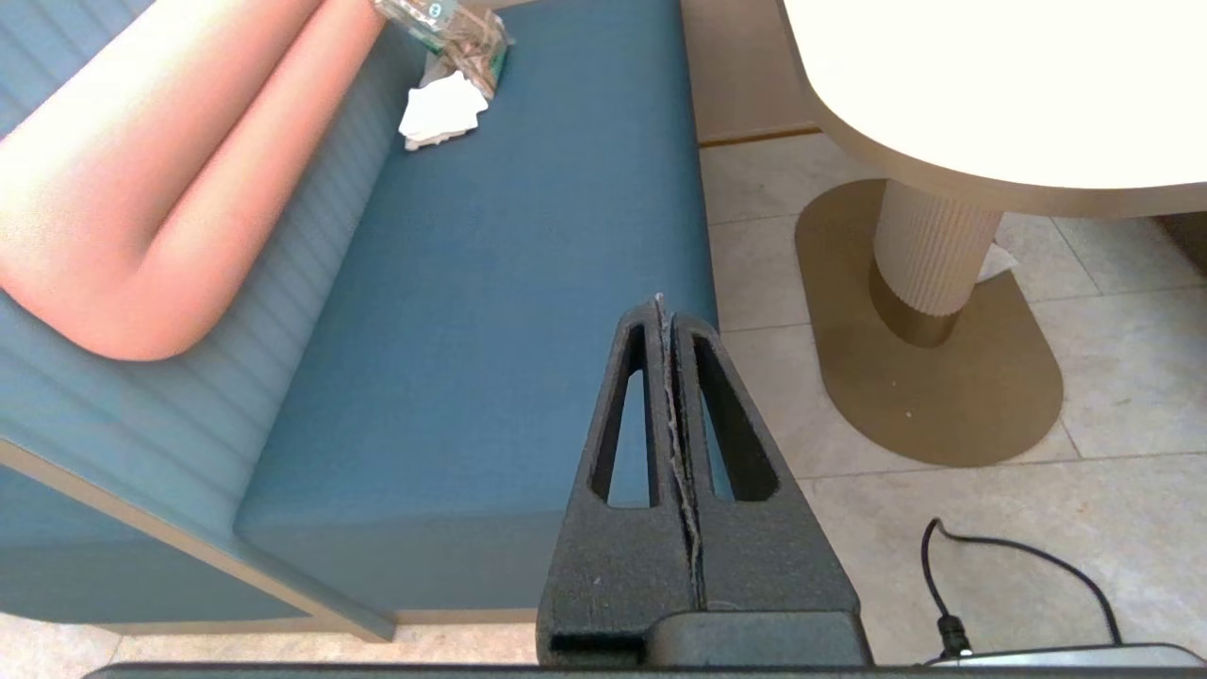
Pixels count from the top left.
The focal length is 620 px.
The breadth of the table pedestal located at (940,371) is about 0.384 m.
